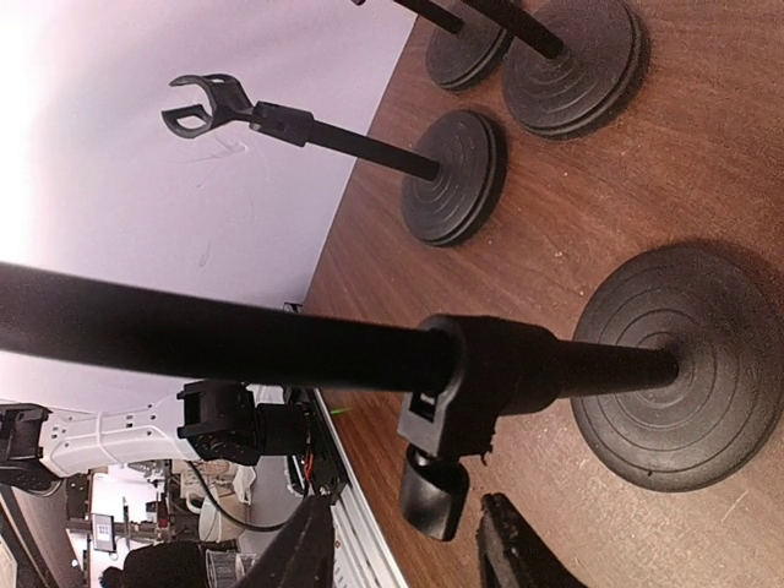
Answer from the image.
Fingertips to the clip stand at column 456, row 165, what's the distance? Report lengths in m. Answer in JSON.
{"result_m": 0.249}
